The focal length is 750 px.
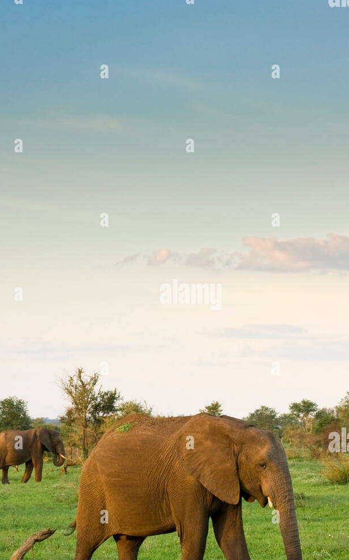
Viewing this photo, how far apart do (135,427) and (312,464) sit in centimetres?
2630

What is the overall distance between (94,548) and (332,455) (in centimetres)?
2498

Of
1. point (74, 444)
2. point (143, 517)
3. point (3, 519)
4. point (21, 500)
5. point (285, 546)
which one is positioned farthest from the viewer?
point (74, 444)

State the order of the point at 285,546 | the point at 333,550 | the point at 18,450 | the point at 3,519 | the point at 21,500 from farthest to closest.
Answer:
the point at 18,450 > the point at 21,500 > the point at 3,519 > the point at 333,550 > the point at 285,546

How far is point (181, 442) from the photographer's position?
1131 cm

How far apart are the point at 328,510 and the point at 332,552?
574cm

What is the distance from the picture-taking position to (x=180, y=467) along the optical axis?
11.1 metres

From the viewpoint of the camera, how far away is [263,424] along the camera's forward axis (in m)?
69.7

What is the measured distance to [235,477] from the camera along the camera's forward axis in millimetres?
10583

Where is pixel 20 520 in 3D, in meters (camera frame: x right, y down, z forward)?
(-4.05, 6.36, 19.49)

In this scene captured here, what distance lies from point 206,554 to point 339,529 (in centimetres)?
403

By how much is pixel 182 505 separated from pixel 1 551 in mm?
6502

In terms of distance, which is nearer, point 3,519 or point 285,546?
point 285,546

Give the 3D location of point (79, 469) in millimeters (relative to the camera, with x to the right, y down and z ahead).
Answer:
(-4642, 9295, 36240)

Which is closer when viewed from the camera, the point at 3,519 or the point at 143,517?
the point at 143,517

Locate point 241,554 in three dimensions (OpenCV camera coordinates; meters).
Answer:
(0.96, 3.97, 10.60)

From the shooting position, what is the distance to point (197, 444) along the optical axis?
11070 millimetres

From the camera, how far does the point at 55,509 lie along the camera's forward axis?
21.9 meters

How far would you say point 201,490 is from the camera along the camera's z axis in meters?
10.9

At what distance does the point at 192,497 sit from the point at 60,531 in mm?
8358

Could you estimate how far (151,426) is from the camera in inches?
482

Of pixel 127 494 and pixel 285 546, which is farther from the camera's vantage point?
pixel 127 494

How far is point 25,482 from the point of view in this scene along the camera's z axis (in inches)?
1235
